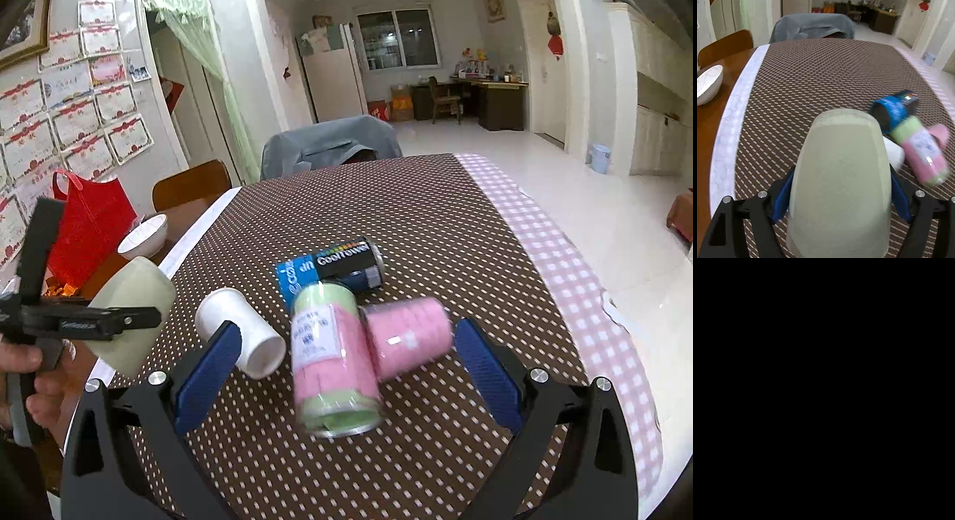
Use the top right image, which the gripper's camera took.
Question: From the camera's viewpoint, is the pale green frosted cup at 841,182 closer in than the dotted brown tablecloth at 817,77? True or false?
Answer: true

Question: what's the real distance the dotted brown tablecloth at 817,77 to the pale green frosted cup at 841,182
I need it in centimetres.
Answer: about 33.6 cm

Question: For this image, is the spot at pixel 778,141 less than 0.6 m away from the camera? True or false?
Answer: true

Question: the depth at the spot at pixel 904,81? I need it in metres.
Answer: about 0.382 m

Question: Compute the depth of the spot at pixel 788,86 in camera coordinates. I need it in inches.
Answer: about 13.1 in

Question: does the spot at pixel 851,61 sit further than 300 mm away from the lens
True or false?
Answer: true

